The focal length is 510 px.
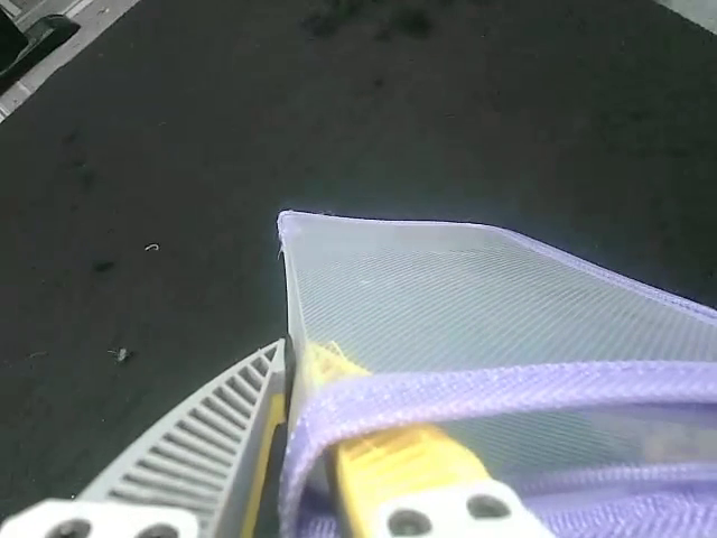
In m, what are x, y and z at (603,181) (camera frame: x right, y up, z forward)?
(0.144, 0.045, 0.285)

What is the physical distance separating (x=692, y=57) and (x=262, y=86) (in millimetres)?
259

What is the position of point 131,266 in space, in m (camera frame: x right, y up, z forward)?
(-0.121, -0.002, 0.289)

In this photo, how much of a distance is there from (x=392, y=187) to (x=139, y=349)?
0.17 metres

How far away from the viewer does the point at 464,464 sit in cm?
8.5

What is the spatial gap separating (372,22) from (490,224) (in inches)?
5.91

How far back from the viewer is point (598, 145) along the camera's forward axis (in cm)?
29.1

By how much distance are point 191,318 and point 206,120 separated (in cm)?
12.2

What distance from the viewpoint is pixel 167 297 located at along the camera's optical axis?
282 millimetres

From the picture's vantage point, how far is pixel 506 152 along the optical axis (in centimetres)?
29.3

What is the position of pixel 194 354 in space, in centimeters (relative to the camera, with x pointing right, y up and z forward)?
(-8.1, -4.9, 27.3)

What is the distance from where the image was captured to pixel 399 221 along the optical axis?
0.27 meters

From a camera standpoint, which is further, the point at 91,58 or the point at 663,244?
the point at 91,58

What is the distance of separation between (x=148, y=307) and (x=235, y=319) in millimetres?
50

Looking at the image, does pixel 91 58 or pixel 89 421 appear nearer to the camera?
pixel 89 421

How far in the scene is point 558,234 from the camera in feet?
0.92

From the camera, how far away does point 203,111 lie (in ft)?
1.03

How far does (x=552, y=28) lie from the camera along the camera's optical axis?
0.31 metres

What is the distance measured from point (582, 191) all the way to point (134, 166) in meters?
0.26

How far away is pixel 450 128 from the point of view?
0.984 ft
